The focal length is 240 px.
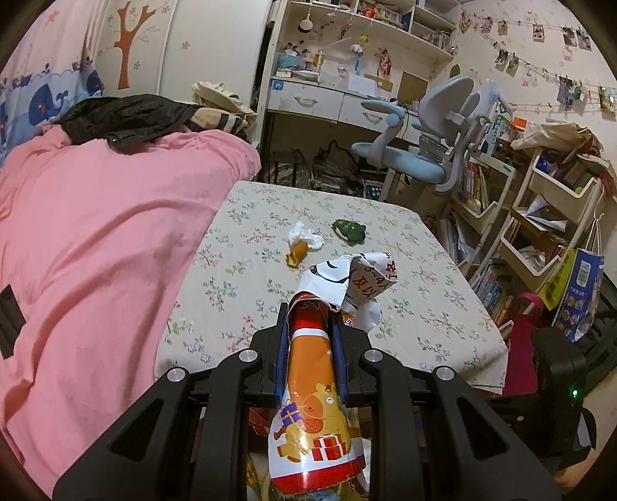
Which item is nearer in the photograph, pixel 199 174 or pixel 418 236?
pixel 199 174

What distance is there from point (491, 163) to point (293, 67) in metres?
1.28

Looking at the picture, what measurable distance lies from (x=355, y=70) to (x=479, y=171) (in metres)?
1.23

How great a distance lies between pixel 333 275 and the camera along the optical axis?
117 millimetres

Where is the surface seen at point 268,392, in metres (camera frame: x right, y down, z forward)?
(-0.012, 0.044, 0.063)

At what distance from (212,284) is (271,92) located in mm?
1227

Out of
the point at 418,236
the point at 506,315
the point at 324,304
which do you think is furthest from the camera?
the point at 506,315

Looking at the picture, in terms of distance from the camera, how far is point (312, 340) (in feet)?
0.30

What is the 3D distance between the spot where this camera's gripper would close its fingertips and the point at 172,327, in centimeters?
17.4

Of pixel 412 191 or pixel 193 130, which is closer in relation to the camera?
pixel 193 130

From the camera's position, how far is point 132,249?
0.753 ft

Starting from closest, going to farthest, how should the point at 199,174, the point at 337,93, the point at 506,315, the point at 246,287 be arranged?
the point at 246,287 < the point at 199,174 < the point at 506,315 < the point at 337,93

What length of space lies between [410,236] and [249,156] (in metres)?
0.56

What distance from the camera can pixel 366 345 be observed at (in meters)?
0.09

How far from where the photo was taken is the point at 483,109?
28.34 inches

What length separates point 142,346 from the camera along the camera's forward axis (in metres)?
0.19

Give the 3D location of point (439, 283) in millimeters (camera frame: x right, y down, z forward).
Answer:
(242, 60, 386)

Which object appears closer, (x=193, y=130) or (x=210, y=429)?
(x=210, y=429)

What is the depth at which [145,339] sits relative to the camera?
0.19 meters

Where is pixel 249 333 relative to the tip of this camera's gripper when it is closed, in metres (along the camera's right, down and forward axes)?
(-0.061, 0.055, 0.109)

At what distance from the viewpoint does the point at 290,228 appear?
0.45 m

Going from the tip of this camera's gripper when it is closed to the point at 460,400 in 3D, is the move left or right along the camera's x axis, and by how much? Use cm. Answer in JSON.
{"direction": "right", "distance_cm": 4.6}

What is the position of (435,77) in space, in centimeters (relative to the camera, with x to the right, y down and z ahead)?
(107.7, -145.9, 137.9)

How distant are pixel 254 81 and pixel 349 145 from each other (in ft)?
3.15

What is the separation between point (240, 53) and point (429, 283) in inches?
53.47

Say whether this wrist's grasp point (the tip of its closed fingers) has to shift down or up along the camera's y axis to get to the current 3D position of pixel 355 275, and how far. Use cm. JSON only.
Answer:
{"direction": "up", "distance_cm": 2.1}

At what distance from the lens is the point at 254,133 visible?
114.7 cm
